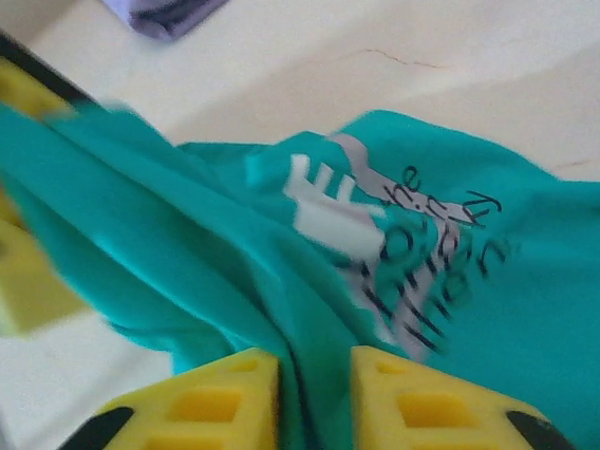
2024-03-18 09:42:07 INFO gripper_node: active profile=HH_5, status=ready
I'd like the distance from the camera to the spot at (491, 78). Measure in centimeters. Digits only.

30.1

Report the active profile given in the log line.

The active profile is HH_5.

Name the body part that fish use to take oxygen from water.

Fish use their gills to take oxygen from water.

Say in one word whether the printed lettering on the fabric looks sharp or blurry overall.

Blurry

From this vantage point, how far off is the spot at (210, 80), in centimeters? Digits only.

39.6

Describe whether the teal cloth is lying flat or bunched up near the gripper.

The teal cloth is bunched up into folds near the gripper.

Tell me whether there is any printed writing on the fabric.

Yes, there is dark lettering printed on it.

